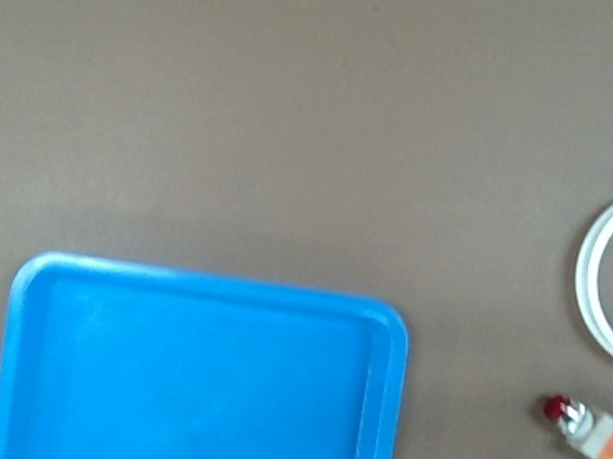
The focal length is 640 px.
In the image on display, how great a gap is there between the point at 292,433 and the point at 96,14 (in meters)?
0.41

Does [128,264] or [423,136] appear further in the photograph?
[423,136]

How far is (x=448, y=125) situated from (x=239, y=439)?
33.0 cm

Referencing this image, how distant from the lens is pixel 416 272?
0.57 meters

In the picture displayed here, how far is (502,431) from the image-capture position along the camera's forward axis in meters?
0.56

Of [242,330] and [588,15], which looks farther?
[588,15]

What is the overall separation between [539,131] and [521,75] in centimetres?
5.2

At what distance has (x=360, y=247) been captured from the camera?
0.56m

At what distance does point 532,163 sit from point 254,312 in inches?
10.87

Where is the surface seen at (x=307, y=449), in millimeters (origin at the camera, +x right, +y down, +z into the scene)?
(0, 192, 551)

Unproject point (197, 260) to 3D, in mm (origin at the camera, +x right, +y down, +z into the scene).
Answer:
(-95, 28, 555)

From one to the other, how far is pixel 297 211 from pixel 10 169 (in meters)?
0.25

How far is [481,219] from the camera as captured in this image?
0.57 meters

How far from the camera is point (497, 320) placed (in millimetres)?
569

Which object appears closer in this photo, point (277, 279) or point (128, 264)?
point (128, 264)

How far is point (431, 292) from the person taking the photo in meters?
0.57

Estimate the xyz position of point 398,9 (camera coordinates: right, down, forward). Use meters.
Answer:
(0.080, -0.193, 0.578)

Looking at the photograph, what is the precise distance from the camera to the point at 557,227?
1.890 ft

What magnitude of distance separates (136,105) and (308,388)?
0.29 m

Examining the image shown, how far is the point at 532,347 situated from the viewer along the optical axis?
56.9 centimetres

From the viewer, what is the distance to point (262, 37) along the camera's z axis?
1.867ft
